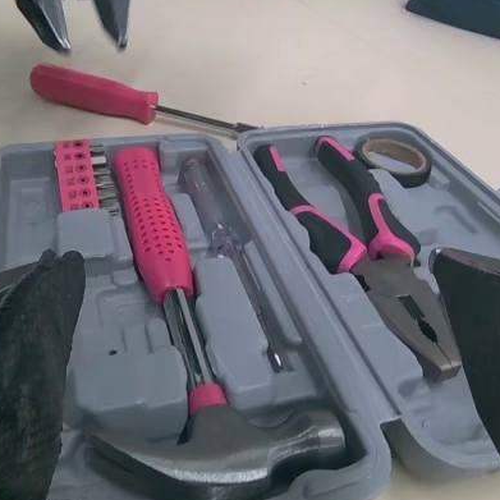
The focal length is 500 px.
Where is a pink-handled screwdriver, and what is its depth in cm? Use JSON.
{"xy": [92, 92], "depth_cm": 32.2}
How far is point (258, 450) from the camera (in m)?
0.143
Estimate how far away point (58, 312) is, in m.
0.085
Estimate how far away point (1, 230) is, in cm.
21.0
